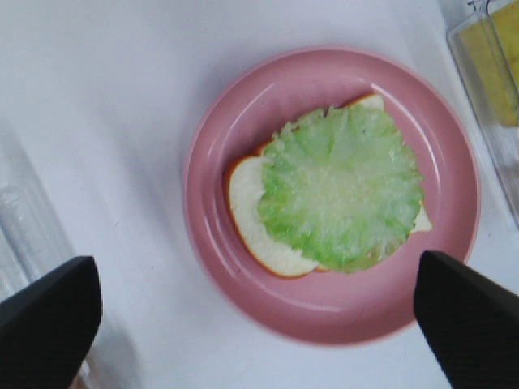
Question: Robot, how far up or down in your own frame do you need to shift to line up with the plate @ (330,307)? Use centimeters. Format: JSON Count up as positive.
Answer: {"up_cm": -12.1}

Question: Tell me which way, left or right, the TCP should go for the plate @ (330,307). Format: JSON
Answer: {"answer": "right"}

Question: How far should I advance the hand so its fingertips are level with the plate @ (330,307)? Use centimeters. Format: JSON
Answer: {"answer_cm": 13.8}

